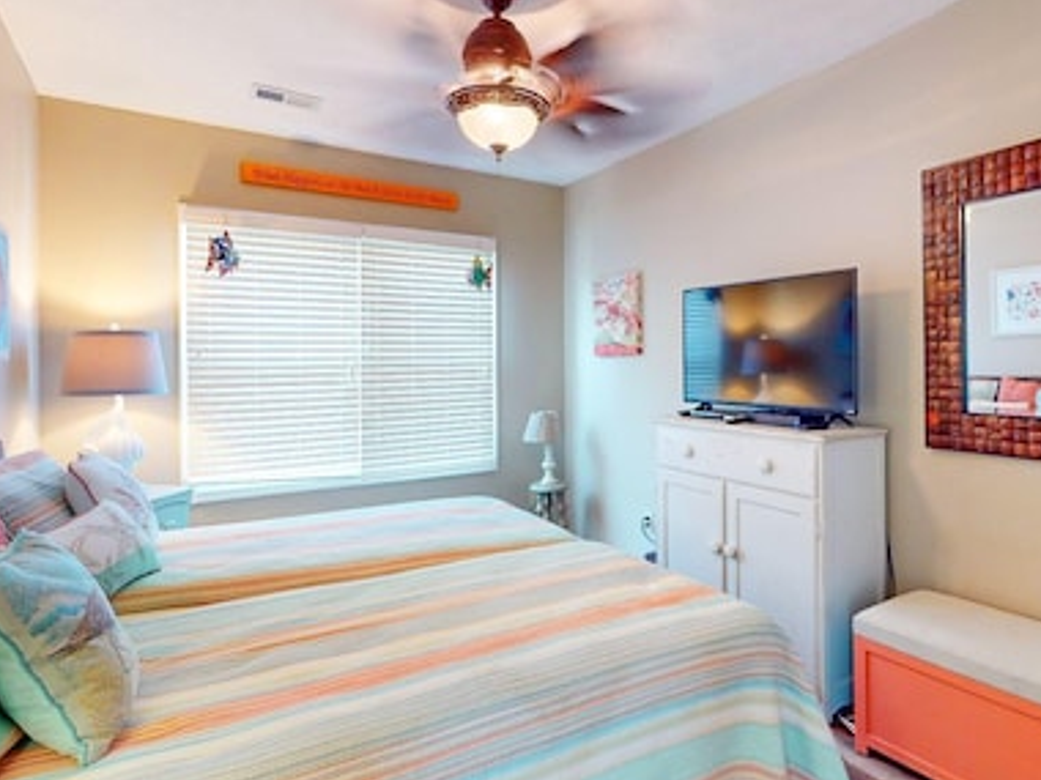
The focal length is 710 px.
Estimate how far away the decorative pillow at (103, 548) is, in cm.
202.6
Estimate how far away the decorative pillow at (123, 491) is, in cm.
233.9
